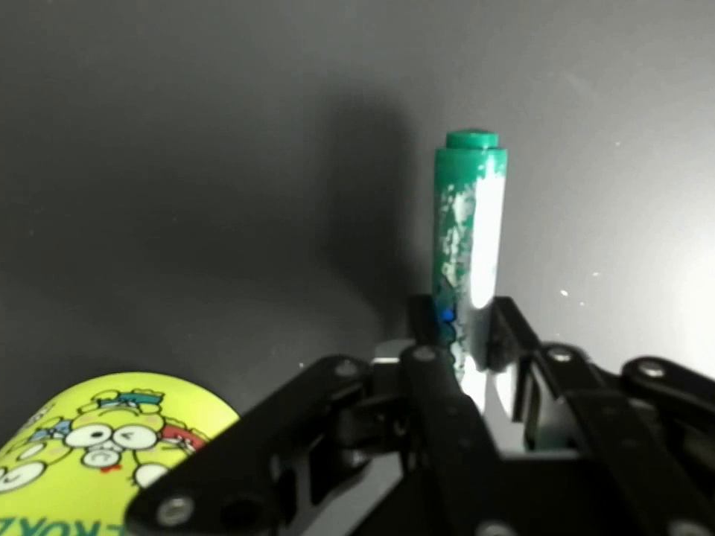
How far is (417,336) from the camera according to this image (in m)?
0.14

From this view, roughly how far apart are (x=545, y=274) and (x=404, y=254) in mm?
51

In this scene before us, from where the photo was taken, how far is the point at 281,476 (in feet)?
0.31

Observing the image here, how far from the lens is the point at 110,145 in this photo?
0.16m

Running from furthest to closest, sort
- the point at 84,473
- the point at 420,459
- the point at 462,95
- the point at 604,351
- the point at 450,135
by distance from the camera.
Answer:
the point at 604,351
the point at 462,95
the point at 450,135
the point at 84,473
the point at 420,459

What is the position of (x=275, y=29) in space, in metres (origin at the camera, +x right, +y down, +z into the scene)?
(-0.024, -0.069, 0.159)

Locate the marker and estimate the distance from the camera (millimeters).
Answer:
[457, 231], 149 millimeters

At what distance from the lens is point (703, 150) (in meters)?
0.18

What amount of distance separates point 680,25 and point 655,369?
0.12 m

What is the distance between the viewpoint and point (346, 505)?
204mm

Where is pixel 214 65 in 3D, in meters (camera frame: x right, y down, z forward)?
(-0.041, -0.059, 0.160)

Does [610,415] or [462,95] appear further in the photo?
[462,95]

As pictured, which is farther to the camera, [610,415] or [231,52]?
[231,52]

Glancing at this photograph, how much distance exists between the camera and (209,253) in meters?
0.17

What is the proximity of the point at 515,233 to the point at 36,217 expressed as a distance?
15.1cm

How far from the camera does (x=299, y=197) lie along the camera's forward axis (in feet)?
0.57

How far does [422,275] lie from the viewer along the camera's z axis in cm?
18.4

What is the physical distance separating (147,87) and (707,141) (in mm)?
180
